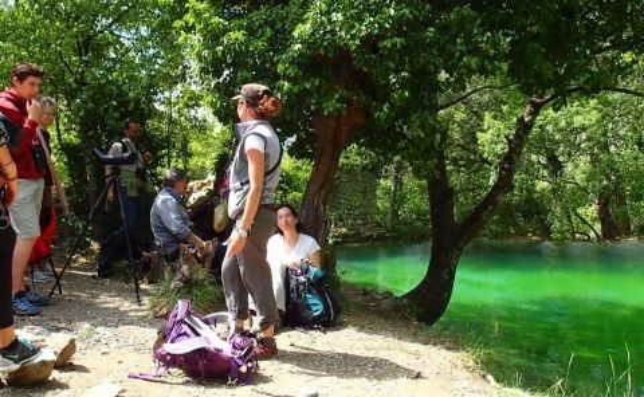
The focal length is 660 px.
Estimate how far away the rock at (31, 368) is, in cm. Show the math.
Opposite edges: (7, 384), (53, 351)
Real span ≈ 29.8 cm
Span in pixels = sqrt((53 - 7)^2 + (384 - 351)^2) = 57 px
Depth = focal length * real span / span in pixels = 660 * 29.8 / 57 = 345.1 cm
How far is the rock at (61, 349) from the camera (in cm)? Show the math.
Opposite edges: (61, 332), (61, 367)
Real span ≈ 20.7 cm
Span in pixels = 367 - 332 = 35 px
Depth = focal length * real span / span in pixels = 660 * 20.7 / 35 = 390.3 cm
